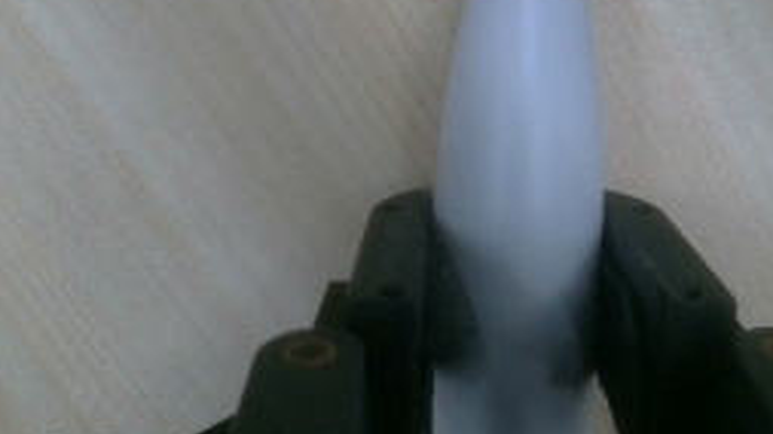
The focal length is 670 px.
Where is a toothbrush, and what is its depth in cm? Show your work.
Location: (517, 163)
Opposite edges: (435, 197), (599, 200)
Apparent span = √((599 − 435)² + (200 − 197)²) = 164 px
Physical span ≈ 2.1 cm
Depth = focal length × physical span / apparent span = 670 × 2.1 / 164 = 8.6 cm
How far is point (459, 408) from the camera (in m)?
0.086
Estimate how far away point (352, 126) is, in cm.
10.8
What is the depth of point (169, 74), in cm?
10.6
